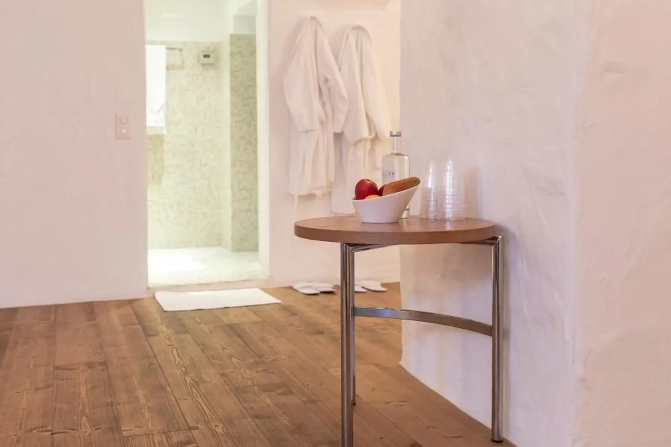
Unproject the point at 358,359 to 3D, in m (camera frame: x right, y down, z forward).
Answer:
(0.08, 0.50, 2.72)

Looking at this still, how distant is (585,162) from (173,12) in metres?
4.67

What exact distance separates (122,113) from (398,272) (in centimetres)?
188

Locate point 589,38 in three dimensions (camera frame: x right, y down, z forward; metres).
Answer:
(0.56, -0.41, 1.62)

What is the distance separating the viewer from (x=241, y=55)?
549cm

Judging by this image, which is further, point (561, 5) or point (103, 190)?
point (103, 190)

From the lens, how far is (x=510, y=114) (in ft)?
6.22

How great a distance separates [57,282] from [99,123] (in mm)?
859

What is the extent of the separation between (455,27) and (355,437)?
3.98ft

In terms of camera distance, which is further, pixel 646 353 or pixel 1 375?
pixel 1 375

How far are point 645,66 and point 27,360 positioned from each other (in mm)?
2256

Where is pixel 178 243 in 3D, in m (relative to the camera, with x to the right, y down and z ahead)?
(-1.29, 0.16, 5.84)

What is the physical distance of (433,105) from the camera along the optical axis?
2.33 metres

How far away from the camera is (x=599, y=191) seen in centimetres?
168

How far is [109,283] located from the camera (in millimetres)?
3773

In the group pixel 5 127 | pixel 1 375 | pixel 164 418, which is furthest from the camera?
pixel 5 127

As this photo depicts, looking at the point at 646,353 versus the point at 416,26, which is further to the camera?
the point at 416,26

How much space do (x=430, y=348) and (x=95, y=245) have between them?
6.86 feet

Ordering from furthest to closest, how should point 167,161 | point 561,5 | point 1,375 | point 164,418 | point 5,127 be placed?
1. point 167,161
2. point 5,127
3. point 1,375
4. point 164,418
5. point 561,5

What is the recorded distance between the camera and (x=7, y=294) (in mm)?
3579

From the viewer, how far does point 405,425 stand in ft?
6.73

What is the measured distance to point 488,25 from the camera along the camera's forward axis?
6.49 feet

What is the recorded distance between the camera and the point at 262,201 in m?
4.23
